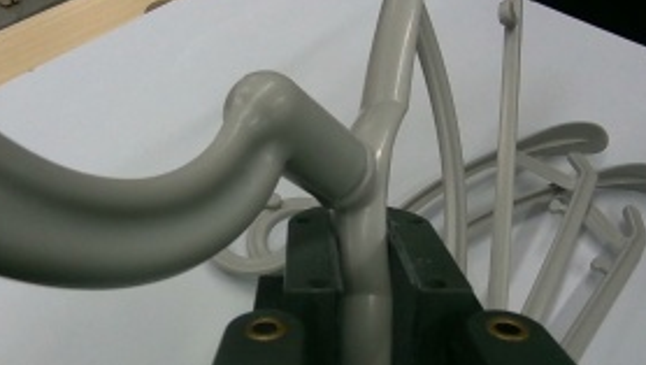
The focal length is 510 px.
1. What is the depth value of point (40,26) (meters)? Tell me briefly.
From the viewpoint of this photo, point (40,26) is 0.463 meters away.
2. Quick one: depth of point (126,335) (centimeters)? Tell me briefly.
Relative to the camera, point (126,335) sits at a depth of 26.5 centimeters.
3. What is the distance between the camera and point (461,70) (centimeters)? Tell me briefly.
From the viewpoint of this photo, point (461,70) is 44.4 centimeters away.
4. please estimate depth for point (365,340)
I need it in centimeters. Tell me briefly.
From the lens, point (365,340) is about 8.6 centimeters away.
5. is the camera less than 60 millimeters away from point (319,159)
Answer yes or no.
No
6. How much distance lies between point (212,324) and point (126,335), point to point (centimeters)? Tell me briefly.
In the real scene, point (212,324) and point (126,335) are separated by 4.6 centimeters, point to point.
